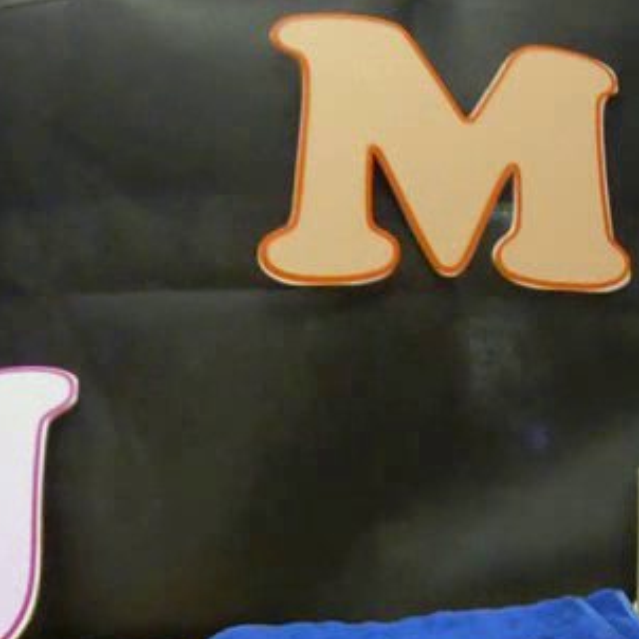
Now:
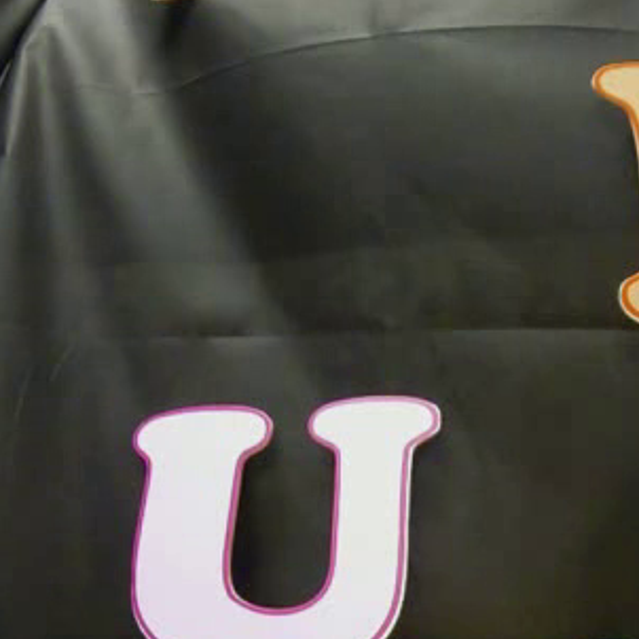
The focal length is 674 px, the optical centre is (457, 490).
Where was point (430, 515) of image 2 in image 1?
[69, 492]
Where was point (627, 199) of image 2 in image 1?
[284, 153]
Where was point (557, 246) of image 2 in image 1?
[205, 203]
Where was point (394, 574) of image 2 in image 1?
[29, 557]
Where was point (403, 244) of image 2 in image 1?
[51, 205]
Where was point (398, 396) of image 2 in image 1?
[37, 367]
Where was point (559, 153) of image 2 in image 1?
[227, 108]
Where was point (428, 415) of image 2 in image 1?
[65, 386]
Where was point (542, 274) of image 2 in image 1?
[188, 232]
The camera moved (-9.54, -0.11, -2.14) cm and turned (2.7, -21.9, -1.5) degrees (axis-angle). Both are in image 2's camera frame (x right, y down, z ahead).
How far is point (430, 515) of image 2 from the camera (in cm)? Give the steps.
Same point in image 1: (69, 492)
Lens distortion: too large to triangulate
Depth ~ 62.0 cm
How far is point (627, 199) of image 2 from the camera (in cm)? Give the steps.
Same point in image 1: (284, 153)
Lens distortion: too large to triangulate
Depth ~ 57.0 cm
